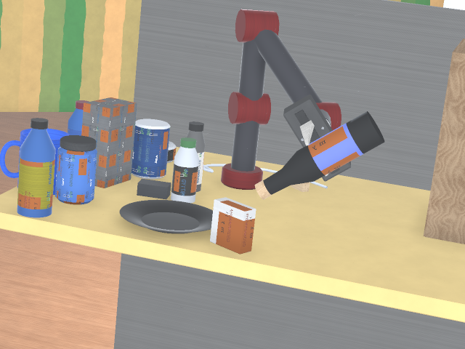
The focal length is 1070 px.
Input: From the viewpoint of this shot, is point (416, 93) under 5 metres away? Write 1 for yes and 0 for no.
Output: 1
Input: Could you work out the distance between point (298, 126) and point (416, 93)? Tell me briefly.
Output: Just about 0.57 metres.
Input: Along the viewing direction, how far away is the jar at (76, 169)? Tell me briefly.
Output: It's about 1.93 metres away.
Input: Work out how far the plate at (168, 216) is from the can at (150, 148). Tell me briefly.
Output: Estimated: 0.26 metres.
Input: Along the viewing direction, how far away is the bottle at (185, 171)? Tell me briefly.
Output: Looks like 2.02 metres.
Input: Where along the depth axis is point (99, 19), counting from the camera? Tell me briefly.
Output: Point (99, 19) sits about 5.40 metres away.
